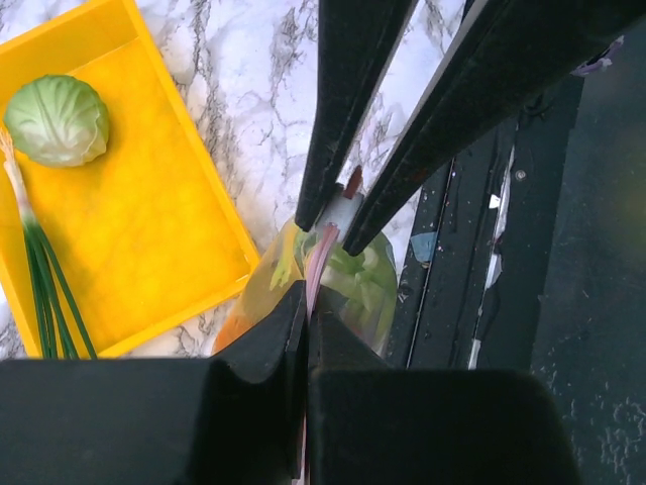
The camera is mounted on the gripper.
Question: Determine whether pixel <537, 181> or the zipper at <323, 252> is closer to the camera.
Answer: The zipper at <323, 252>.

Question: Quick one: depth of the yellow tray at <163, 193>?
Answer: 465mm.

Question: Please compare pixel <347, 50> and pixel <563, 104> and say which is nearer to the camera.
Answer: Pixel <347, 50>.

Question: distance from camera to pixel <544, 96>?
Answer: 462mm.

